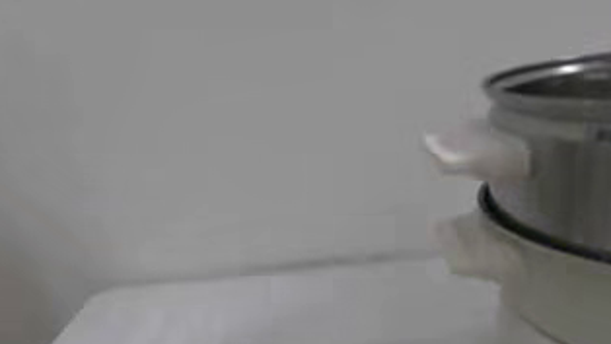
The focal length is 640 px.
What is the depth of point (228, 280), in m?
0.730
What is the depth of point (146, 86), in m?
0.667
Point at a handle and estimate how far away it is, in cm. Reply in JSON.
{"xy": [481, 154], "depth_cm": 32.9}
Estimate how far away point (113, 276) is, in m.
0.744
